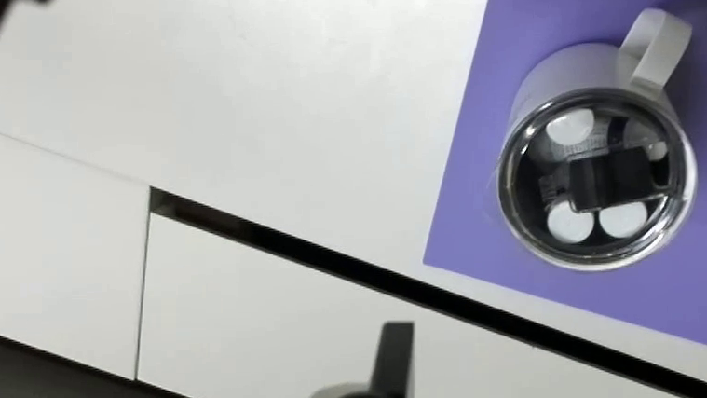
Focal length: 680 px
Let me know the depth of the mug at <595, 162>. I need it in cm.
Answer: The mug at <595, 162> is at a depth of 30.0 cm.
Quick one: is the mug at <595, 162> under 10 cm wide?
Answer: Yes
